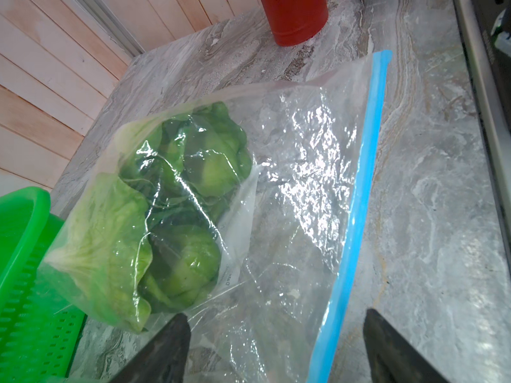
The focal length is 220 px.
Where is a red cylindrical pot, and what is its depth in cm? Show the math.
Position in the image: (294, 20)
Opposite edges: (269, 23), (325, 23)
Apparent size = 325 - 269 = 56 px
Real size ≈ 8.5 cm
Distance from the camera = focal length × real size / apparent size = 220 × 8.5 / 56 = 33.4 cm
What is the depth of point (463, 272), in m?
0.15
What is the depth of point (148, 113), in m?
0.42
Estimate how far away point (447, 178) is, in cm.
17.8
